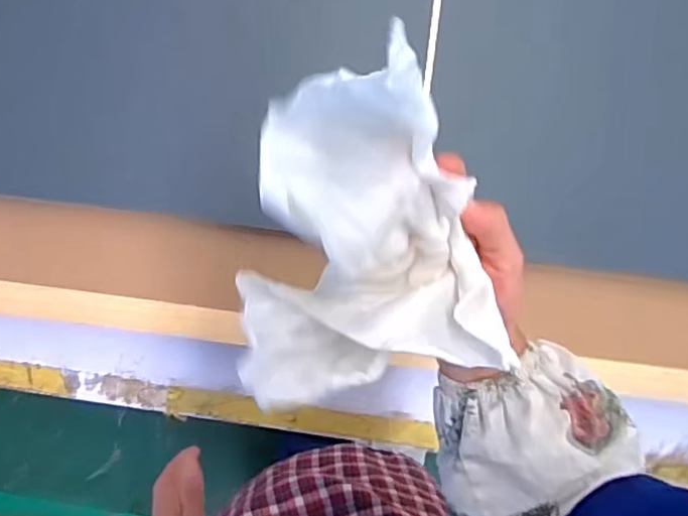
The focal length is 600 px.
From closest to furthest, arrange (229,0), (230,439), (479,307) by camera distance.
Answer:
(479,307) → (230,439) → (229,0)

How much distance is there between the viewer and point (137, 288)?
1415 millimetres

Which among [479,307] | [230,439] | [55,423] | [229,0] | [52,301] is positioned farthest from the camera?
[229,0]

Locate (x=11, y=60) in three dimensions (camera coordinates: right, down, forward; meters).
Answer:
(-0.713, -0.422, 1.235)

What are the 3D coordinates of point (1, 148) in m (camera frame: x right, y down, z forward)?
(-0.741, -0.237, 1.249)

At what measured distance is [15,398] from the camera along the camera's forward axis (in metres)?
1.247

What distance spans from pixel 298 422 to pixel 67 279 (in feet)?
2.140

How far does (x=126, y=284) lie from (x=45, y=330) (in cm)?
33.6

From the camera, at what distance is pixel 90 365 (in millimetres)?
1084

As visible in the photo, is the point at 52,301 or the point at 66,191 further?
the point at 66,191

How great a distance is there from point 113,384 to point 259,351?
2.892 feet

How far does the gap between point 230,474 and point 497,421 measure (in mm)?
1139

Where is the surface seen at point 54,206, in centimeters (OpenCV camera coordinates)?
(-65.1, -11.7, 131.1)

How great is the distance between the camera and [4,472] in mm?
1254

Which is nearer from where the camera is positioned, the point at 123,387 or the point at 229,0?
the point at 123,387

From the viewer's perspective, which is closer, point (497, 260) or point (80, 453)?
point (497, 260)

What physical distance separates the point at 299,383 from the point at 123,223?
1.195 m

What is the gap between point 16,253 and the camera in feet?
4.237

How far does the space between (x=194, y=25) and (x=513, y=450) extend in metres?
1.406

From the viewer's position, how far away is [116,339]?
107.9 cm

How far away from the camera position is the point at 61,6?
1.294m

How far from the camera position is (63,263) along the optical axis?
133.9 cm

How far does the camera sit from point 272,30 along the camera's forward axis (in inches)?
59.72
